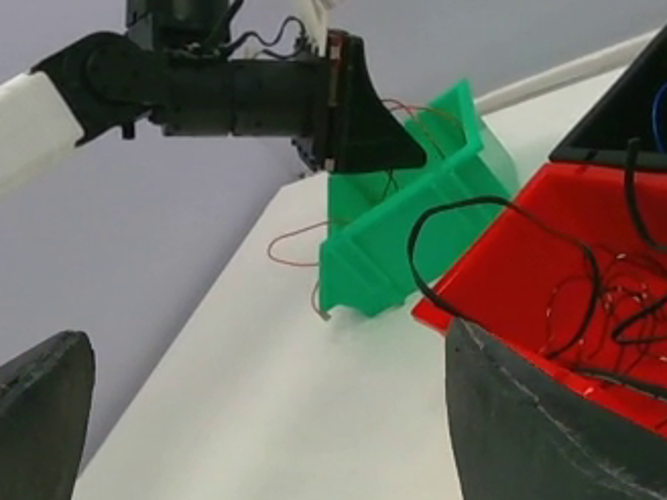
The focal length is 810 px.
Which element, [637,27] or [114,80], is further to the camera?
[637,27]

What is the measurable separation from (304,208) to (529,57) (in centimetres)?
29.7

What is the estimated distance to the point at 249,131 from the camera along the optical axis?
1.860ft

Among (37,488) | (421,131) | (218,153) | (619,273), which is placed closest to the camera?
(37,488)

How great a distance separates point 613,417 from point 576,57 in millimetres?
676

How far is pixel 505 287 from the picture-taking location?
448mm

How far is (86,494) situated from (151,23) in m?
0.455

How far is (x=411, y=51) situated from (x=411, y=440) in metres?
0.444

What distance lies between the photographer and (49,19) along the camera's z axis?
869 millimetres

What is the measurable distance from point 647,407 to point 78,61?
0.371 meters

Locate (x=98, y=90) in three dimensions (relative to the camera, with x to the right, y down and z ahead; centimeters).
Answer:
(-14.4, -9.8, 48.3)

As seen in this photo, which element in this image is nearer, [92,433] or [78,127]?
[78,127]

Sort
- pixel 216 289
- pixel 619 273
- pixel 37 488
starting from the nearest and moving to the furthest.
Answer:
pixel 37 488 < pixel 619 273 < pixel 216 289

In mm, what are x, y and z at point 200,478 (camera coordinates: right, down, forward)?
(-105, 180, 629)

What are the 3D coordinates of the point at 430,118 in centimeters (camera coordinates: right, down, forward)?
(7.7, -10.6, 65.0)

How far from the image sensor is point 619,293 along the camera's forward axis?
1.418 feet

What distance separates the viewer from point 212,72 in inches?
21.21

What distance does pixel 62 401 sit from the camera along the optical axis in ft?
0.418

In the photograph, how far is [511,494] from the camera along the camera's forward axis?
0.106 m

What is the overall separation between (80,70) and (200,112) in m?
0.088

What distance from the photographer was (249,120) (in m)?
0.559

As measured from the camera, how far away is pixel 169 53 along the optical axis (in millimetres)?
526

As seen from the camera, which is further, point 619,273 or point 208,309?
point 208,309
